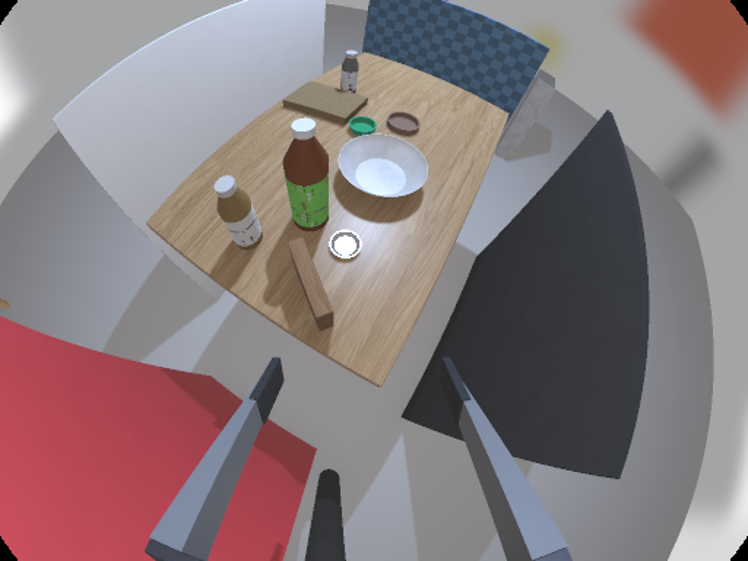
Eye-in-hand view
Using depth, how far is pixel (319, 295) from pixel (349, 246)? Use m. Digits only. 0.150
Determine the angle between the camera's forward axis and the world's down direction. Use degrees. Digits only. 23
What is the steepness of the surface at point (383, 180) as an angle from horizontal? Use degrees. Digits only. 0
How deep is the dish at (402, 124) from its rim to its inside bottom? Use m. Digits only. 0.014
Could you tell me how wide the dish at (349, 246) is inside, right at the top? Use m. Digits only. 0.049
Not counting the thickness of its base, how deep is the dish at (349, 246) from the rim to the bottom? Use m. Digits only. 0.006
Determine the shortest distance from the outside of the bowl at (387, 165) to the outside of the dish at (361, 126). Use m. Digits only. 0.047
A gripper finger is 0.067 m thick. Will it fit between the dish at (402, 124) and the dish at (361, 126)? no
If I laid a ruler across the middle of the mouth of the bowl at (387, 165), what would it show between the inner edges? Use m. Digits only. 0.172
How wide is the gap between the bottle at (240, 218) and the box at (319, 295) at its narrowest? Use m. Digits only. 0.079
